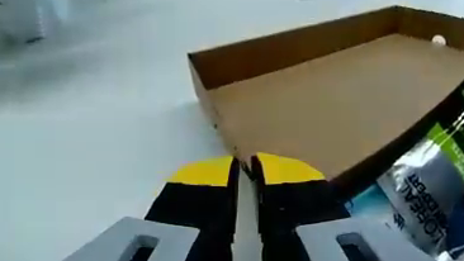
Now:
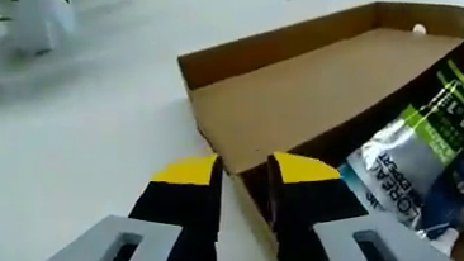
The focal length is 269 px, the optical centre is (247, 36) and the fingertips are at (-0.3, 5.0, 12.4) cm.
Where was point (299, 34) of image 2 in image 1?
[318, 36]
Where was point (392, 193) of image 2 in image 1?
[420, 215]
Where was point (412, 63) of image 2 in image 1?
[440, 80]
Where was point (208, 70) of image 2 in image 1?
[223, 69]
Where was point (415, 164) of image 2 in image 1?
[441, 184]
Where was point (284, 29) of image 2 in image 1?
[301, 30]
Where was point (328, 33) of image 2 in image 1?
[347, 37]
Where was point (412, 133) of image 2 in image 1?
[439, 153]
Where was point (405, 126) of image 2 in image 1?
[432, 145]
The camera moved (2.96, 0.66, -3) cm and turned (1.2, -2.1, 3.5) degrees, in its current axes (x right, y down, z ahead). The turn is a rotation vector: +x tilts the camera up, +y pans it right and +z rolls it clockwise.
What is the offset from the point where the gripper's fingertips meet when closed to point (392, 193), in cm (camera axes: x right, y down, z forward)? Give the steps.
Same point in image 1: (420, 215)
Lens distortion: too large to triangulate
Depth ≈ 16.0 cm
Right of the camera ≈ 11.3 cm
Down from the camera ≈ 12.2 cm
From the fingertips = (right, down, depth) - fingertips = (11.3, 12.2, 16.0) - (-0.3, 5.0, 12.4) = (11.6, 7.2, 3.6) cm
Would closing now pinch that exact spot? no
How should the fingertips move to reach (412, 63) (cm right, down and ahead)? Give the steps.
Same point in image 1: (440, 80)
Lens distortion: too large to triangulate
Depth ≈ 22.3 cm
Right of the camera ≈ 16.0 cm
Down from the camera ≈ 2.6 cm
From the fingertips = (right, down, depth) - fingertips = (16.0, 2.6, 22.3) - (-0.3, 5.0, 12.4) = (16.3, -2.4, 9.9) cm
Would closing now pinch that exact spot? no
